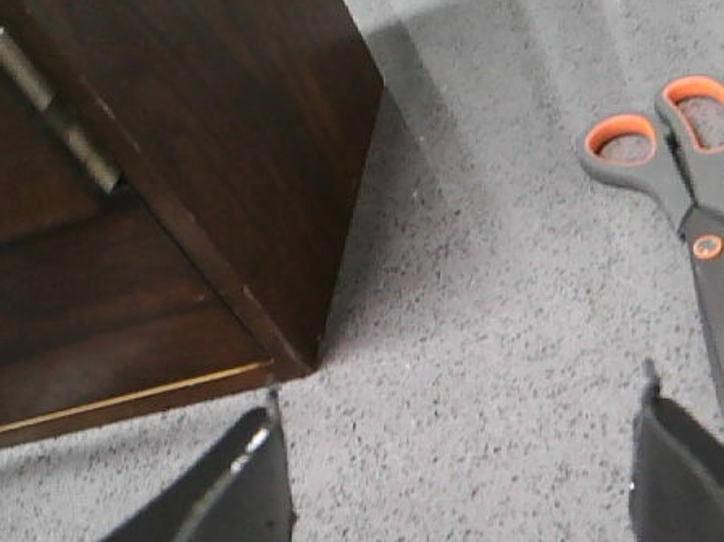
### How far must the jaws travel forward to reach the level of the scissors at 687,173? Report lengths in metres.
0.230 metres from the fingertips.

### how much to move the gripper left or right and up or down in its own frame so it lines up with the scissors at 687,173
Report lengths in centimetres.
The gripper should go 10.3 centimetres to the right and 2.0 centimetres down.

